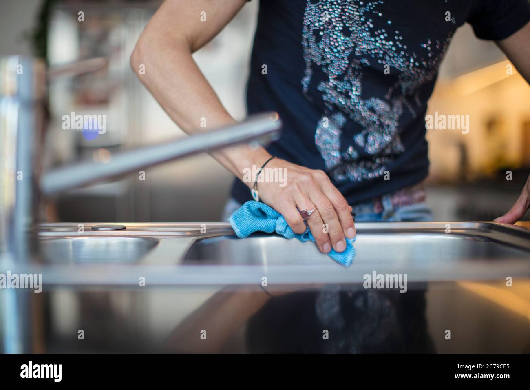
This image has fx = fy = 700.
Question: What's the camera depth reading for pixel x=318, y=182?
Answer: ~88.6 cm

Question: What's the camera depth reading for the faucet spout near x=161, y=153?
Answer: ~62.1 cm

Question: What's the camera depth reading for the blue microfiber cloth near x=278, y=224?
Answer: ~91.3 cm

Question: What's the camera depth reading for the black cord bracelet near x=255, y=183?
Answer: ~91.5 cm

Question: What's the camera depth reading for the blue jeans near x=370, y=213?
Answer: ~111.2 cm

